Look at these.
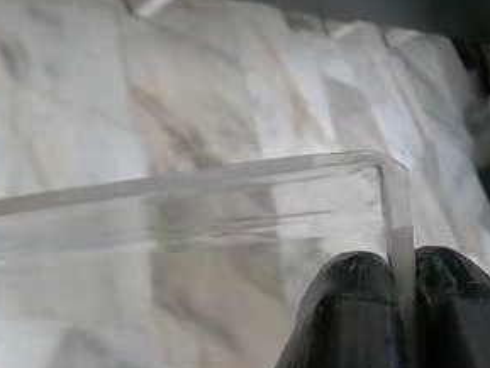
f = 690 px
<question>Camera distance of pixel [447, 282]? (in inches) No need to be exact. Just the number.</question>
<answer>3</answer>
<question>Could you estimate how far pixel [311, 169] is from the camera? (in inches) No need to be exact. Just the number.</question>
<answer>5</answer>
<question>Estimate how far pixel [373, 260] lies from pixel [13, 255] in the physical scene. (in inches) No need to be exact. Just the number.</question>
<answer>4</answer>
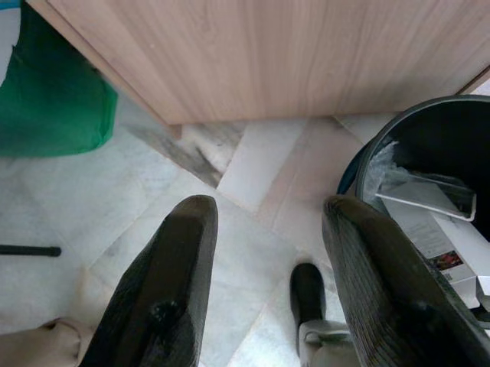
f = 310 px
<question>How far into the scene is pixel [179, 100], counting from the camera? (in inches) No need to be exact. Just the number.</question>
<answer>23</answer>
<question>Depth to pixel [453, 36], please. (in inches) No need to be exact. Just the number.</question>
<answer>15</answer>
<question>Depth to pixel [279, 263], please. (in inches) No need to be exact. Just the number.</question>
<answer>26</answer>
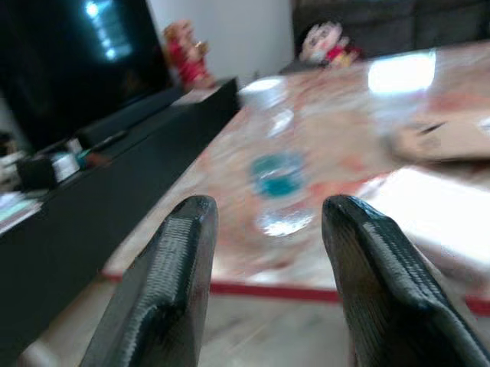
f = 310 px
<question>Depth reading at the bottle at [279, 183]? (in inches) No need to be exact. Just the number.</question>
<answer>10</answer>
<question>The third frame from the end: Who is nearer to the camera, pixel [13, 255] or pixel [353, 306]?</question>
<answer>pixel [353, 306]</answer>
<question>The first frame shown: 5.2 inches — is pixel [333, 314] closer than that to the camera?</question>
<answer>Yes.</answer>
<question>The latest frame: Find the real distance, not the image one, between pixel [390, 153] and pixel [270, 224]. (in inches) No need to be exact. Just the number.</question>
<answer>8</answer>
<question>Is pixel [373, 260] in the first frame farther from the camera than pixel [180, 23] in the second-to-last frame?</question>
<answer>No.</answer>
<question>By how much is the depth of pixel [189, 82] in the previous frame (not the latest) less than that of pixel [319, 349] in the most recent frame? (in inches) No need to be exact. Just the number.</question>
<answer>15</answer>
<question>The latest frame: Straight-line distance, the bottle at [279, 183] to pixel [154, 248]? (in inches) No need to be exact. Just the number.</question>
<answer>8</answer>
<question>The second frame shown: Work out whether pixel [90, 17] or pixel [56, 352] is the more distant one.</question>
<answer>pixel [56, 352]</answer>
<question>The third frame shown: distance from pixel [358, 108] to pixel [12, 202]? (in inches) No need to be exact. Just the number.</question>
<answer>35</answer>
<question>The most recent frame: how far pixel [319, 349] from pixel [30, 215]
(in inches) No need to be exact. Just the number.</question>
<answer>35</answer>
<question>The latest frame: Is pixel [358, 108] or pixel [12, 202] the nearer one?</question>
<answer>pixel [358, 108]</answer>
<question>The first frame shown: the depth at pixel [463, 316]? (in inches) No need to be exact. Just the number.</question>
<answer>3</answer>
